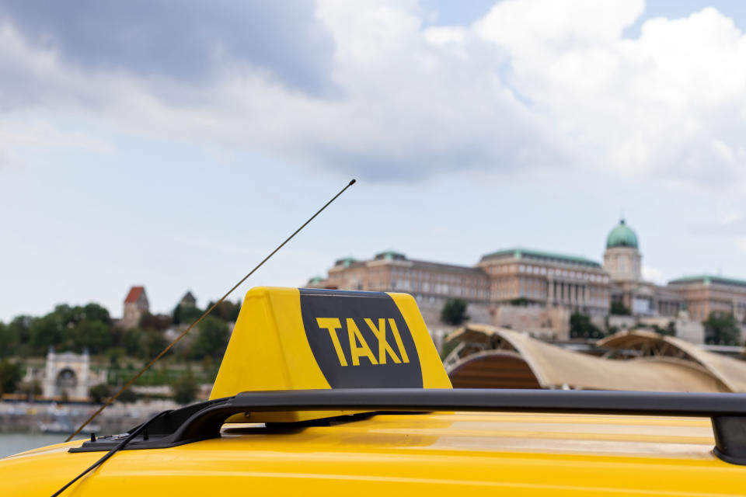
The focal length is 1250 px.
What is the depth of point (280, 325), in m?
1.871
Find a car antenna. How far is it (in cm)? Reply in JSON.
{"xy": [203, 317], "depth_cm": 187.3}
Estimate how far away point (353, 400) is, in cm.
185.2
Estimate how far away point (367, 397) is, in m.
1.852
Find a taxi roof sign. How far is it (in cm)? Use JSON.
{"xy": [326, 345], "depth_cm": 187.5}
